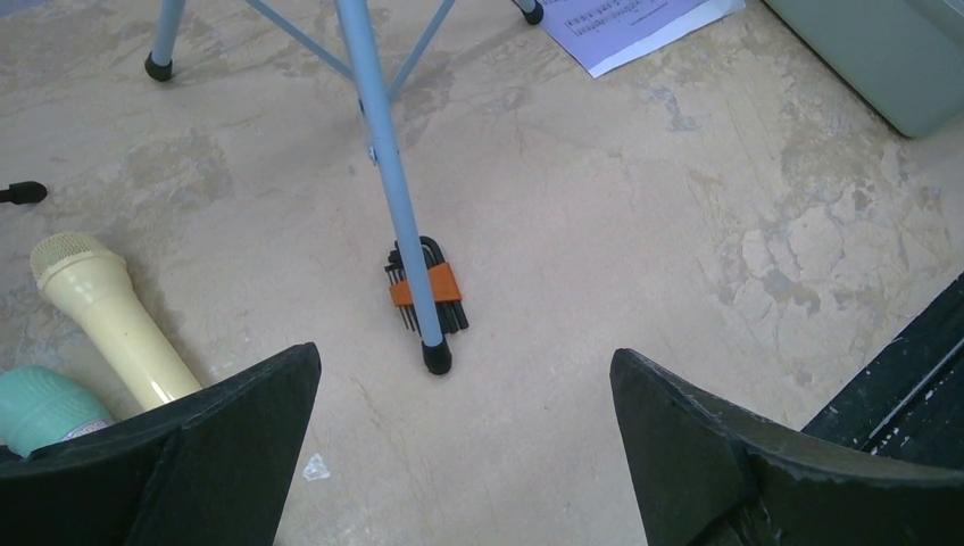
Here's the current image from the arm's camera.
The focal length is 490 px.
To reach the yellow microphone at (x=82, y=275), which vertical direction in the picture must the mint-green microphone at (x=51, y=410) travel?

up

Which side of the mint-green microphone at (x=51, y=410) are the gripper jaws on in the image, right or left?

right

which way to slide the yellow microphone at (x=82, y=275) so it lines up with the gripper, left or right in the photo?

right

